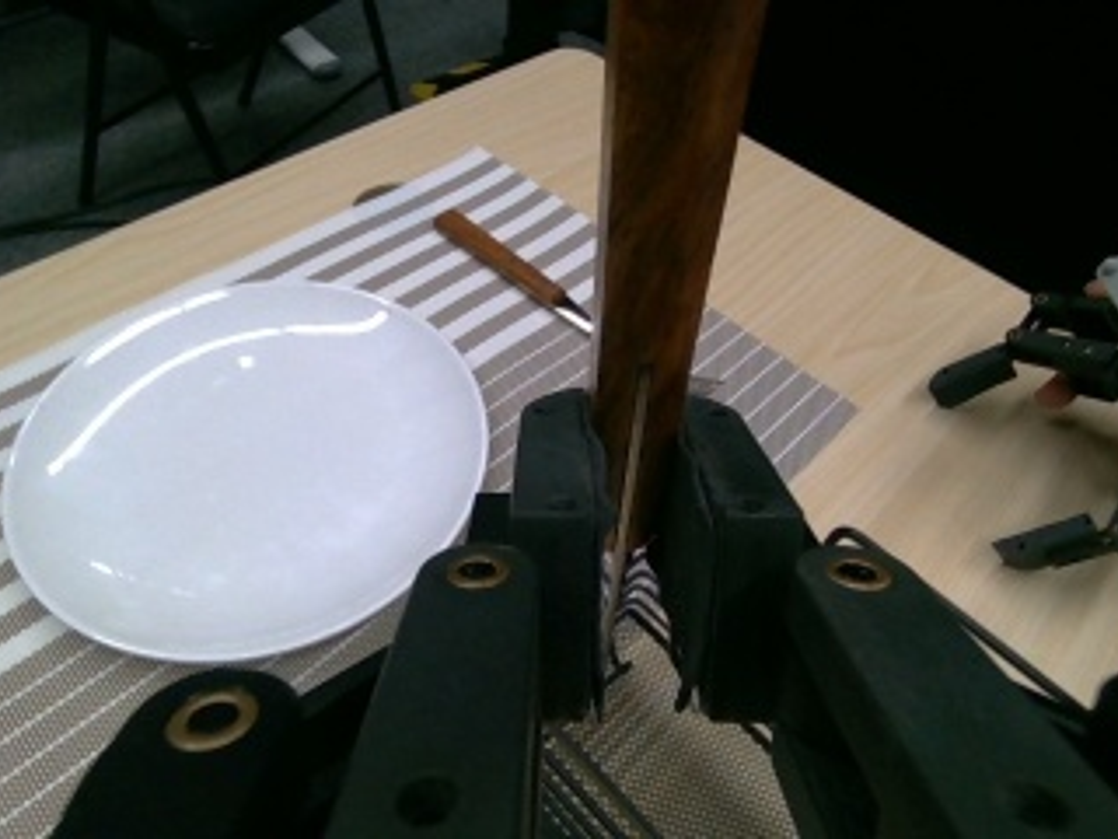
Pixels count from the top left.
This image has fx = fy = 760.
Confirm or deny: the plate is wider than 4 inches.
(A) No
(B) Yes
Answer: (B)
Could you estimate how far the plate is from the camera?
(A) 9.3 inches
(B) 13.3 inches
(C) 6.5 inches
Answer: (B)
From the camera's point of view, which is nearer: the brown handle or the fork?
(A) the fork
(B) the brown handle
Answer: (B)
